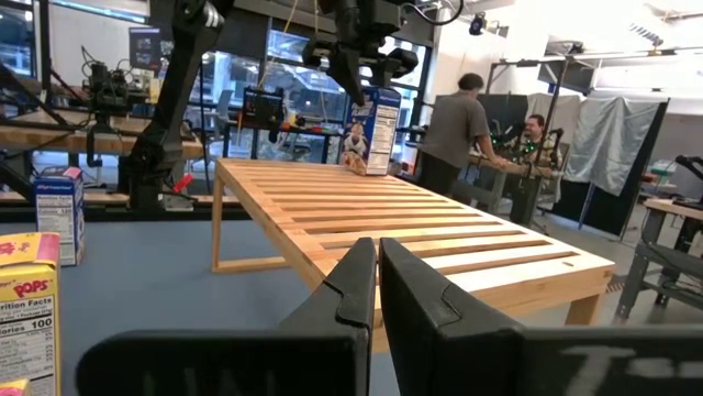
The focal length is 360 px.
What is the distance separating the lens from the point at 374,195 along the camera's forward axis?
0.409 m

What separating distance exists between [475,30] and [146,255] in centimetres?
454.0

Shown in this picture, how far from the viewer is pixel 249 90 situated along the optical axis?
159.19 inches

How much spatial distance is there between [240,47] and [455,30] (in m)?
2.493

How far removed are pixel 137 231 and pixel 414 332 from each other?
0.669m

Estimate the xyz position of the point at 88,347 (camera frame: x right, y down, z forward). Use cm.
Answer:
(-25.1, 14.5, 34.2)

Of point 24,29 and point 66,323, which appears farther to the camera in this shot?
point 24,29

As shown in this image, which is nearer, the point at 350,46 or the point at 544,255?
the point at 544,255

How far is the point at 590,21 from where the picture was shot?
3.992 meters

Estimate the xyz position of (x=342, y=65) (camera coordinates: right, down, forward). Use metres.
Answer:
(-0.010, -0.188, 0.515)

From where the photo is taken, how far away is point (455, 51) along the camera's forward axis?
14.102 ft

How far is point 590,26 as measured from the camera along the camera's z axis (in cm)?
400.5

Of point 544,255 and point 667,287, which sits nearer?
point 544,255

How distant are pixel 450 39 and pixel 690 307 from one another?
343.6 cm

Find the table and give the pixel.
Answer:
(500, 166)

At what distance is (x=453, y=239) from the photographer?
0.298 meters

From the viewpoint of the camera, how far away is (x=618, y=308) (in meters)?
2.557

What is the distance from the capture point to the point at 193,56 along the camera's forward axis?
621mm
